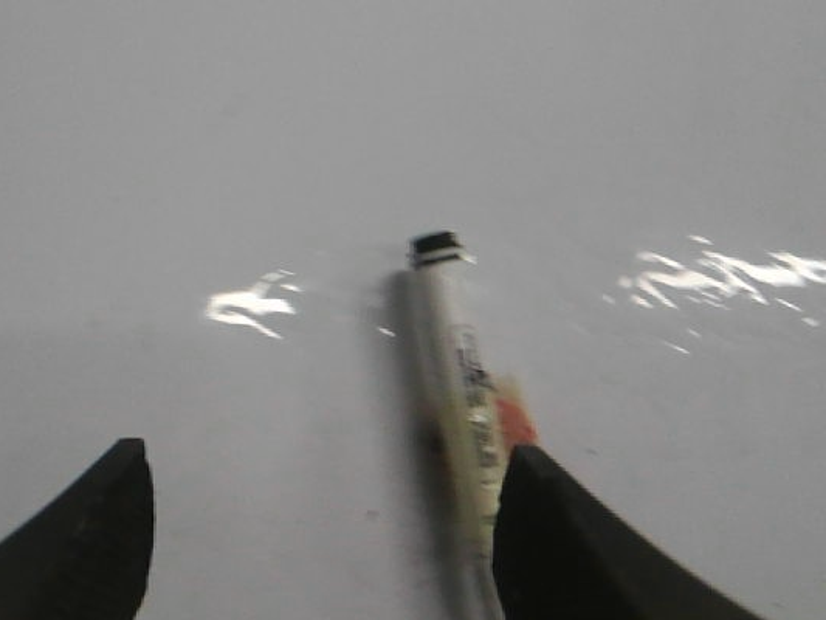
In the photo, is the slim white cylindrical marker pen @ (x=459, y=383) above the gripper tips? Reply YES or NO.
YES
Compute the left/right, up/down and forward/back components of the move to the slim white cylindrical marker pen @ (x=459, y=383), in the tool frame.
right by 3.9 centimetres, down by 3.3 centimetres and forward by 9.6 centimetres
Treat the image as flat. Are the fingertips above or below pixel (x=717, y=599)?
above
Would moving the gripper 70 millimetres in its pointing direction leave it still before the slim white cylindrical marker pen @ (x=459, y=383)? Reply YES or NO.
YES
